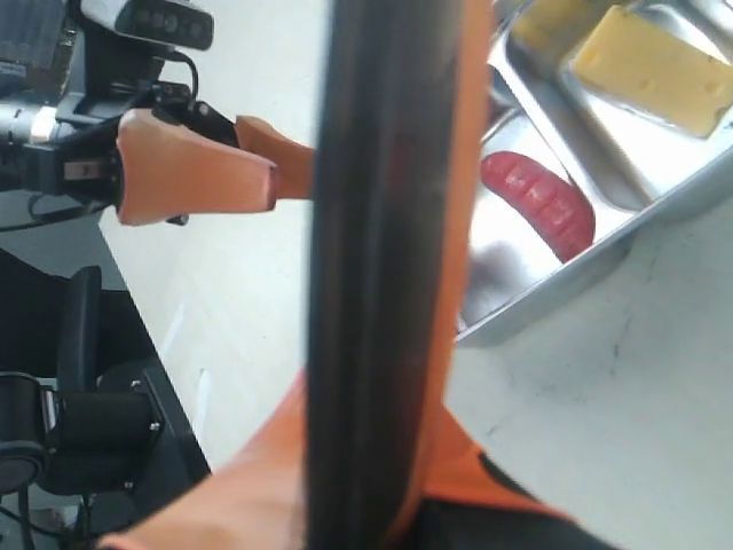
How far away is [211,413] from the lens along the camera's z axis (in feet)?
1.785

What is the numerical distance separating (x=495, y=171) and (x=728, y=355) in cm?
13.7

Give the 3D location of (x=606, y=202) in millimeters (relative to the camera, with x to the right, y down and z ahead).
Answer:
(120, -24, 282)

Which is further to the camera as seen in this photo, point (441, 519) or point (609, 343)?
point (609, 343)

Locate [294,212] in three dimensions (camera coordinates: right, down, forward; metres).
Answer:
(-0.064, -0.035, 0.518)

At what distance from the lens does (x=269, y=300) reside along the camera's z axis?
0.515 metres

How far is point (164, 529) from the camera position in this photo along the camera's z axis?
6.0 centimetres

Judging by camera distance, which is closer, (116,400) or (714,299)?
(714,299)

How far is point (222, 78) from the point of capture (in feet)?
2.324

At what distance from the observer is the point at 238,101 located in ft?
2.163

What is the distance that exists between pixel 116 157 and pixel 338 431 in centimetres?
23.1

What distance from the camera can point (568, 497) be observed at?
10.94 inches

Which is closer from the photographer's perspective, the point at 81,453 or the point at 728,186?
the point at 728,186

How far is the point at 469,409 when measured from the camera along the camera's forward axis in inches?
13.04

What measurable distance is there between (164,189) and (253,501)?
21.6 centimetres

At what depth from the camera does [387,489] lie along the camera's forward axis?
0.216ft
